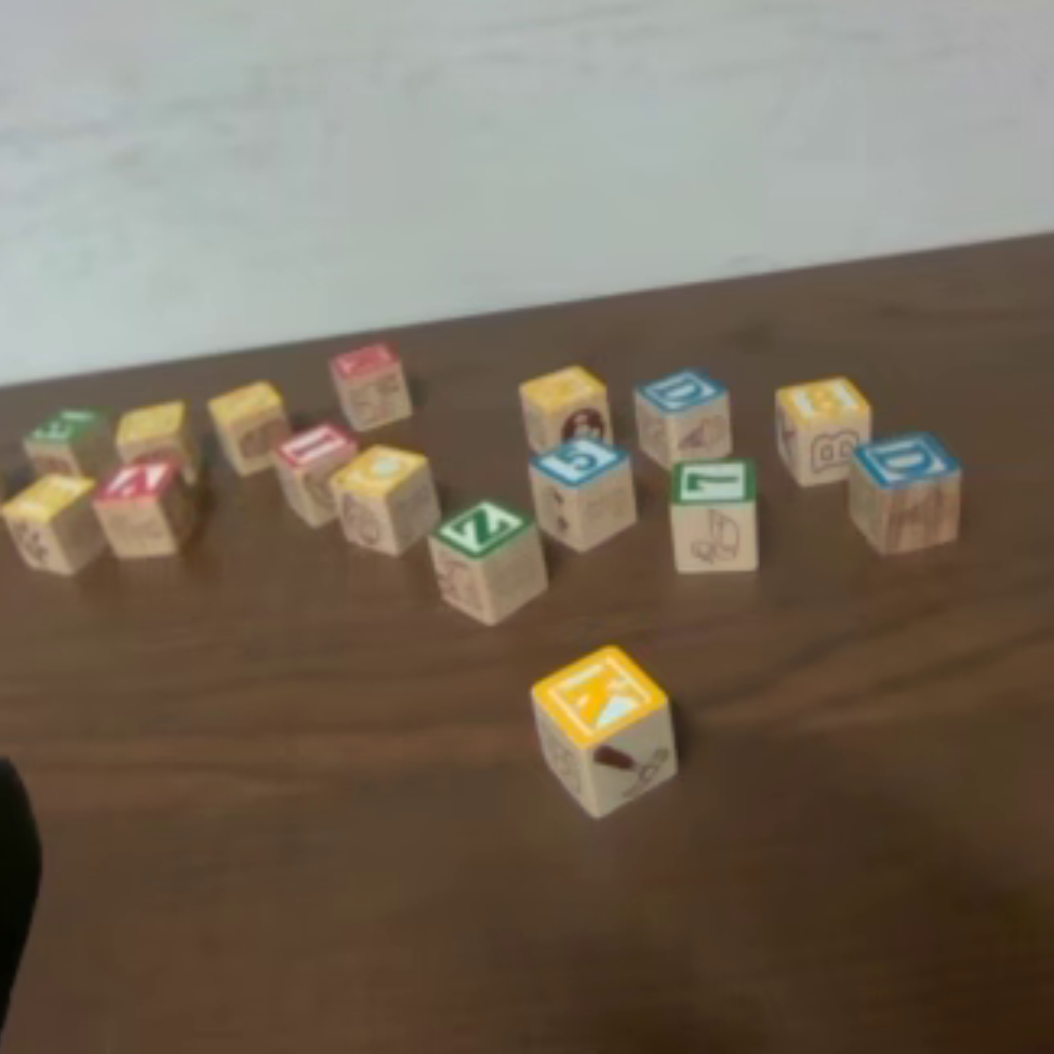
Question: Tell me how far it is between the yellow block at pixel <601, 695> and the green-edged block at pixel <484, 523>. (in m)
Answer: 0.100 meters

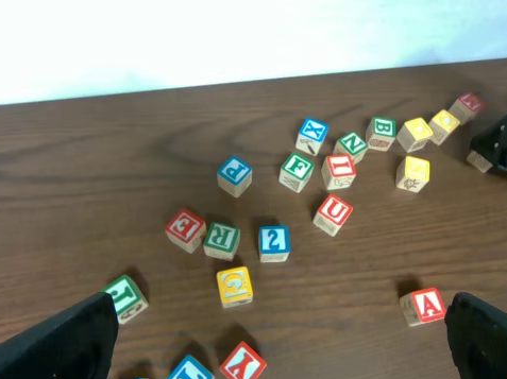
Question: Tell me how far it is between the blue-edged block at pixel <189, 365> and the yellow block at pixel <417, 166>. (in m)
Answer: 0.326 meters

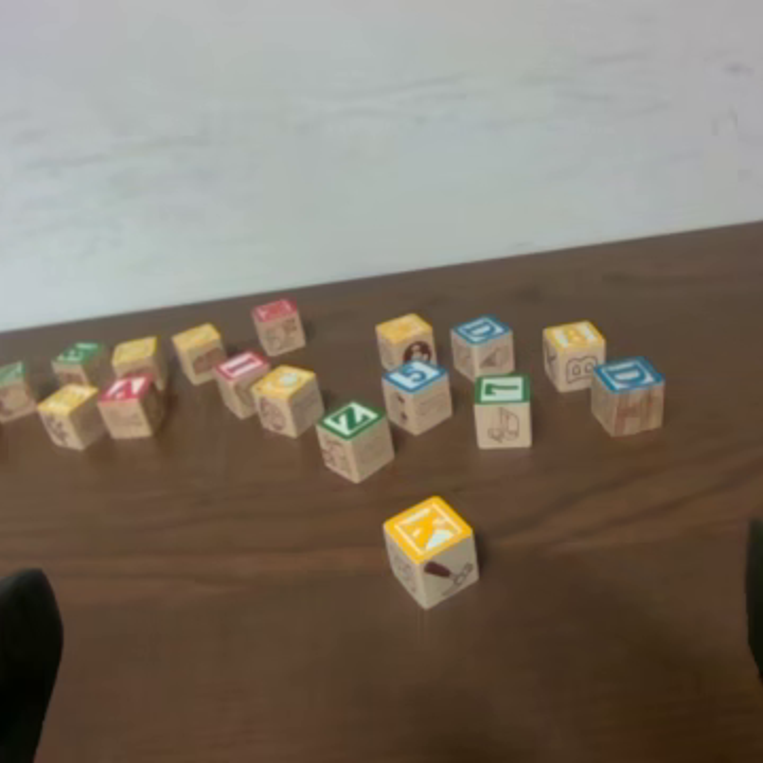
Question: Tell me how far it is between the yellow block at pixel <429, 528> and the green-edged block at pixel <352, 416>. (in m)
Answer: 0.100 meters

